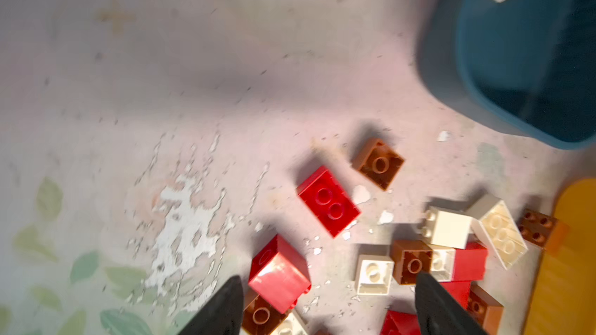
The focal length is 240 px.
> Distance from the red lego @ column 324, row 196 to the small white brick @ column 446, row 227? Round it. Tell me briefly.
Estimated: 5 inches.
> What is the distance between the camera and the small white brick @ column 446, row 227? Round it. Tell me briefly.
Maybe 9 inches.
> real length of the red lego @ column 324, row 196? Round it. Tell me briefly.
Maybe 2 inches.
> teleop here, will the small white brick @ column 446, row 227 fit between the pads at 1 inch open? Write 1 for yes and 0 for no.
0
